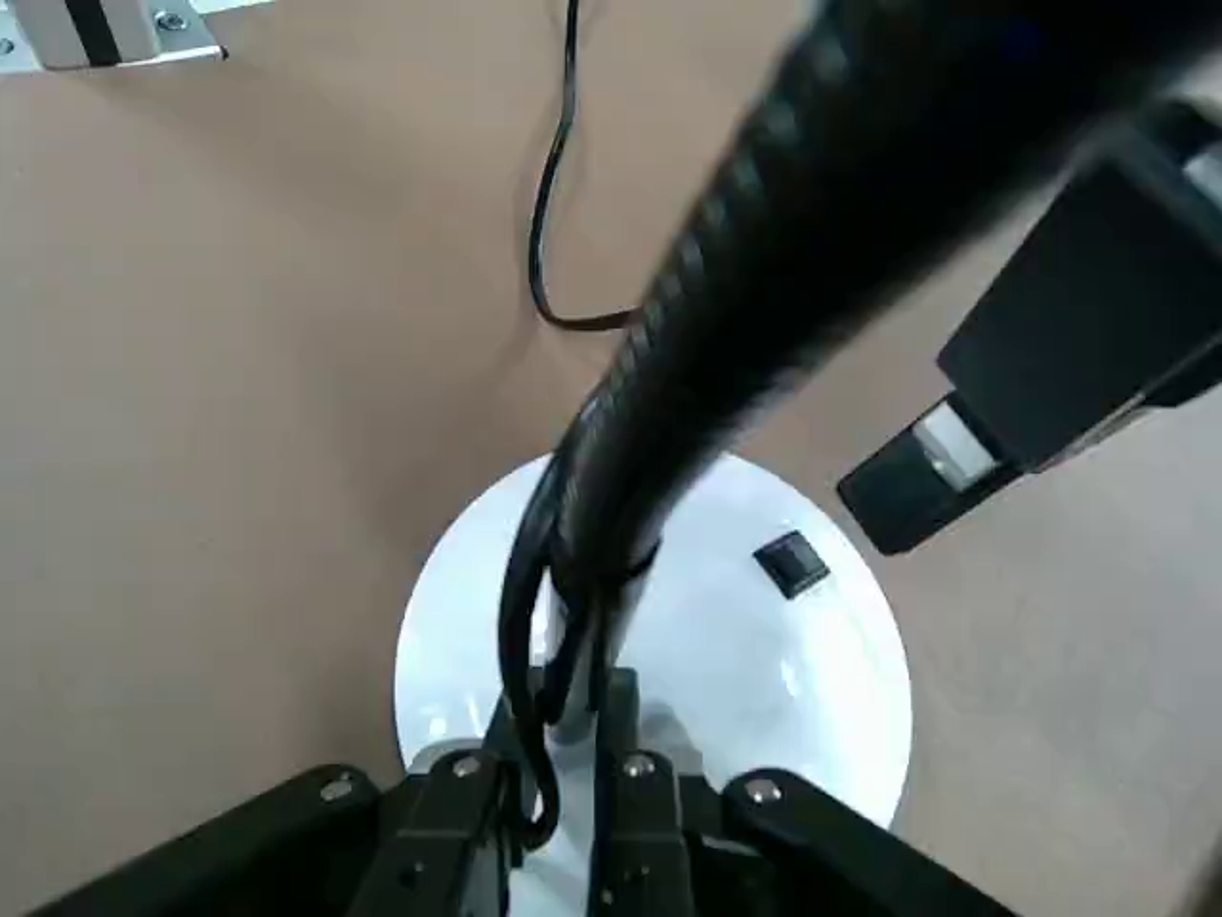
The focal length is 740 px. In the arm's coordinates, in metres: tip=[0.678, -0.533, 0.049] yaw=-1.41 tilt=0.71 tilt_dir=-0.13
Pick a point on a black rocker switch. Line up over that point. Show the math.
Black rocker switch: at (787, 558)
Where the gripper would land: (575, 709)
Offset right in the picture ~ 0.069 m
Offset up in the picture ~ 0.056 m
Picture right, in the arm's axes = (cos(yaw), sin(yaw)) = (cos(-1.41), sin(-1.41)) = (0.160, -0.987)
Picture up, in the arm's axes = (-sin(yaw), cos(yaw)) = (0.987, 0.160)
Move = offset right * picture right + offset up * picture up = 0.069 * (0.160, -0.987) + 0.056 * (0.987, 0.160) = (0.066, -0.059) m
New position = tip + move = (0.678, -0.533) + (0.066, -0.059) = (0.744, -0.592) m
Distance to move = sqrt(0.066**2 + (-0.059)**2) = 0.089 m
Already lined up (within 0.02 m)? 0.089 >= 0.02, so no
